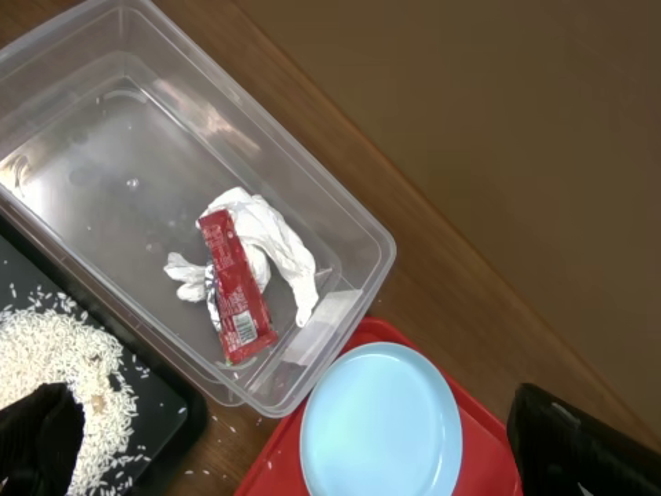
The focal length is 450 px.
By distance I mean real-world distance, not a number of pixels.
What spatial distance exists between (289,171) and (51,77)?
0.736ft

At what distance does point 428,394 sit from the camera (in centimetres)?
48.5

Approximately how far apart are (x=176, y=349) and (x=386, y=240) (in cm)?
20.7

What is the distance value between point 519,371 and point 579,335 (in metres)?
0.10

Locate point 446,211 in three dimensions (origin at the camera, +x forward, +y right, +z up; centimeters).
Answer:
(56.4, 14.2, 4.5)

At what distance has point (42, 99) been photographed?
0.38 meters

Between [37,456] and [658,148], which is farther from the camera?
[658,148]

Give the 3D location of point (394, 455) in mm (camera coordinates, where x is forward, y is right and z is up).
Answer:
(456, 64, -210)

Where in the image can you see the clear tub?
[18, 95]

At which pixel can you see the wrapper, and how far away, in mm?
[237,281], 391 mm

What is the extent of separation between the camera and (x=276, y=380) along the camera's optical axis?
37.8cm

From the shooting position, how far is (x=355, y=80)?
497 millimetres

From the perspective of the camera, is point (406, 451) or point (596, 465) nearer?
point (596, 465)

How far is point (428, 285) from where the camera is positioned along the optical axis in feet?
1.75

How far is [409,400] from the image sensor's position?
476mm

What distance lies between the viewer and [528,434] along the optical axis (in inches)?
3.57

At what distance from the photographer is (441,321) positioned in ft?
1.74

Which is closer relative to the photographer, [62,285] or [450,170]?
[62,285]

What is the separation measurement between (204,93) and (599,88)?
0.33 metres
